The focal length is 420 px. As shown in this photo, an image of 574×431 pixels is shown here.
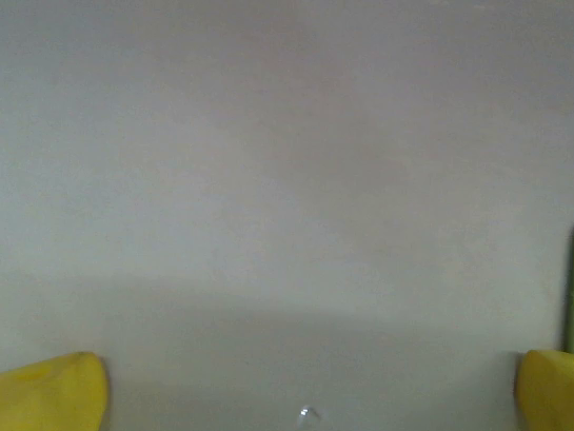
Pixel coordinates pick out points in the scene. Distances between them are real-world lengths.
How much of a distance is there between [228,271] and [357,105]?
47mm

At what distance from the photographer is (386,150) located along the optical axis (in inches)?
3.56

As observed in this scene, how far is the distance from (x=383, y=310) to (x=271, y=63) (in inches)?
2.37

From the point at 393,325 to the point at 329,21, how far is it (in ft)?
0.225

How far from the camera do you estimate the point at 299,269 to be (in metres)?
0.093

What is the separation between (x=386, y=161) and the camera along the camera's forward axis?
91 mm

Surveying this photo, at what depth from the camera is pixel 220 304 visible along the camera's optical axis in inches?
3.74

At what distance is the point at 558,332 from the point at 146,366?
9.5 centimetres

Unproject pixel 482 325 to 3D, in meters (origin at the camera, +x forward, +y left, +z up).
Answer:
(0.091, -0.044, -0.025)

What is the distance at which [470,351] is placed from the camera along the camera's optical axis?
0.301 feet

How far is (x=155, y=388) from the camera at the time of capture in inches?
3.83

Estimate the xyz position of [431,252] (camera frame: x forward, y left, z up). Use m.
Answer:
(0.091, -0.032, -0.008)

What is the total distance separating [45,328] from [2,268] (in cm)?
1.7

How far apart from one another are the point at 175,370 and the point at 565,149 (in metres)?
0.101

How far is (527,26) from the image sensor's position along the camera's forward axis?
0.285ft

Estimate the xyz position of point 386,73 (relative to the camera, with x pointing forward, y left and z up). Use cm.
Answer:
(8.9, -2.2, 3.1)

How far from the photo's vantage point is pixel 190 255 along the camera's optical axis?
9.5 centimetres

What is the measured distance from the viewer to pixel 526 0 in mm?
87
